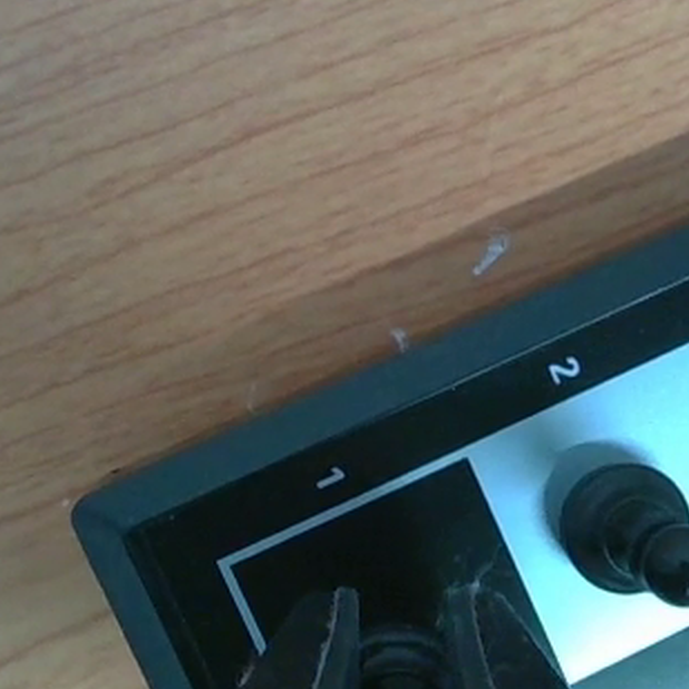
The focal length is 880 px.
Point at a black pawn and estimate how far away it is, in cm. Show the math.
Pixel: (634, 529)
Endpoints: (584, 578), (688, 508)
Span in the image = sqrt((688 - 584)**2 + (578 - 508)**2) = 125 px
True span ~ 1.5 cm
Depth = focal length * true span / span in the image = 880 * 1.5 / 125 = 10.6 cm
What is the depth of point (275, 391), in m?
0.12
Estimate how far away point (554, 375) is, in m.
0.11
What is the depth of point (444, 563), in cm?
10.7
